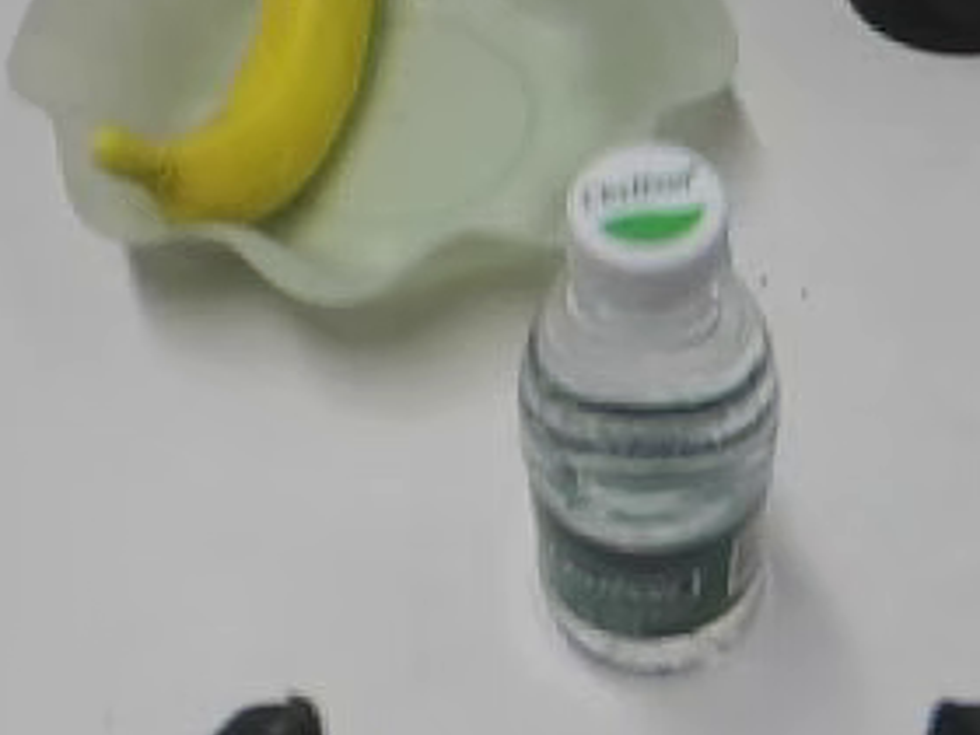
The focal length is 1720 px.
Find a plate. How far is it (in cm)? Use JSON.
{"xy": [558, 15], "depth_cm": 57.4}
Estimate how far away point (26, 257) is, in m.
0.537
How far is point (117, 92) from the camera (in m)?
0.530
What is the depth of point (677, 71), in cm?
51.8
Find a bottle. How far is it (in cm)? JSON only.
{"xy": [652, 390], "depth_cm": 34.8}
